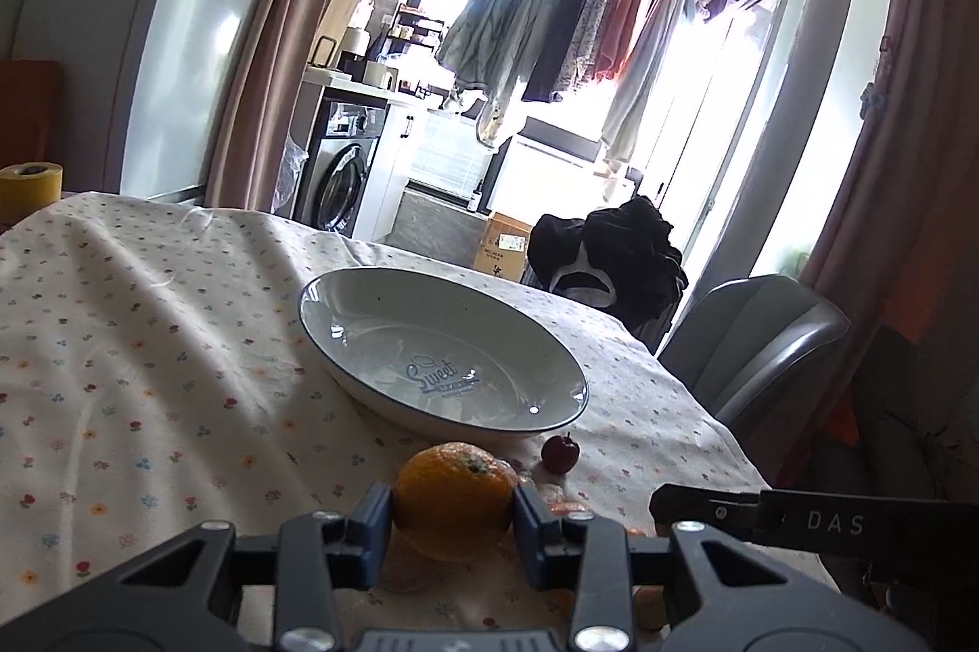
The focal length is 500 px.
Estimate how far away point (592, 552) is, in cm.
8.4
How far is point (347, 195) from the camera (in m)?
1.98
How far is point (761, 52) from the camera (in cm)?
122.1
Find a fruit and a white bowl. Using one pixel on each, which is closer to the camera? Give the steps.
Fruit: at (452, 492), depth: about 12.7 cm
White bowl: at (429, 352), depth: about 37.8 cm
Depths: 12.7 < 37.8
Answer: fruit
